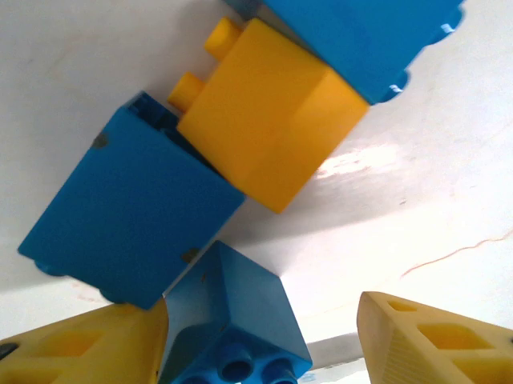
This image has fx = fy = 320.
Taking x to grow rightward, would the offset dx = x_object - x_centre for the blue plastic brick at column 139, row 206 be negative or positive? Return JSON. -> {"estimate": "negative"}
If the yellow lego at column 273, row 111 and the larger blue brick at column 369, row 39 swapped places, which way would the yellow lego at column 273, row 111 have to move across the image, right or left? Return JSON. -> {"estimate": "right"}
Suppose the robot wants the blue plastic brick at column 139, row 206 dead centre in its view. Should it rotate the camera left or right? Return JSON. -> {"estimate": "left"}
